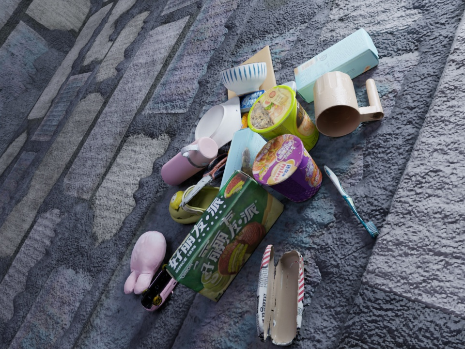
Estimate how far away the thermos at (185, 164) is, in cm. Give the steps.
Edge pixels: (162, 178), (216, 143)
Actual size parallel to the image plane ≈ 15.6 cm
Size in pixels = sqrt((216 - 162)^2 + (178 - 143)^2) = 64 px
Focal length ≈ 440 px
Depth = focal length * actual size / size in pixels = 440 * 15.6 / 64 = 107.2 cm
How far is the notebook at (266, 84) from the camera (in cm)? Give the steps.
Edge pixels: (227, 91), (276, 80)
Actual size parallel to the image plane ≈ 13.5 cm
Size in pixels = sqrt((276 - 227)^2 + (91 - 80)^2) = 50 px
Depth = focal length * actual size / size in pixels = 440 * 13.5 / 50 = 118.8 cm
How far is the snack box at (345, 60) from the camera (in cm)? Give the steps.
Edge pixels: (297, 90), (375, 46)
Actual size parallel to the image plane ≈ 19.3 cm
Size in pixels = sqrt((375 - 297)^2 + (90 - 46)^2) = 90 px
Depth = focal length * actual size / size in pixels = 440 * 19.3 / 90 = 94.4 cm
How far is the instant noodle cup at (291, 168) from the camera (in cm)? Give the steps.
Edge pixels: (259, 151), (321, 185)
Actual size parallel to the image plane ≈ 13.4 cm
Size in pixels = sqrt((321 - 259)^2 + (185 - 151)^2) = 71 px
Depth = focal length * actual size / size in pixels = 440 * 13.4 / 71 = 83.0 cm
